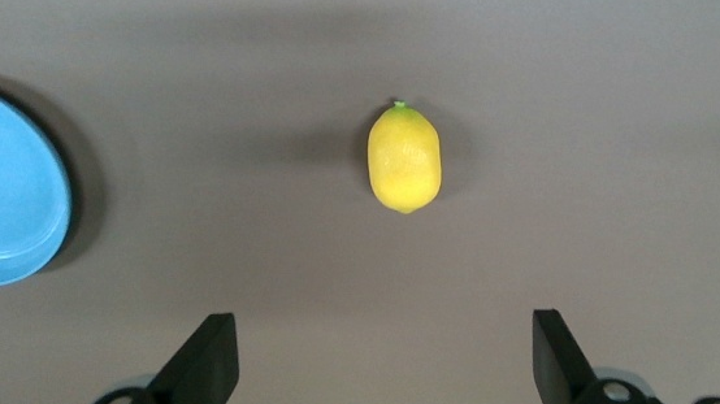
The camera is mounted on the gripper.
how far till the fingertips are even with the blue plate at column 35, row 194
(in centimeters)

roughly 28.6 cm

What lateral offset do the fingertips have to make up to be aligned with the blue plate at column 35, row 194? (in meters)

0.331 m left

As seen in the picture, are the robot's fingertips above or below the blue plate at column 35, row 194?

below

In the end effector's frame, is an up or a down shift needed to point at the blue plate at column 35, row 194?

down

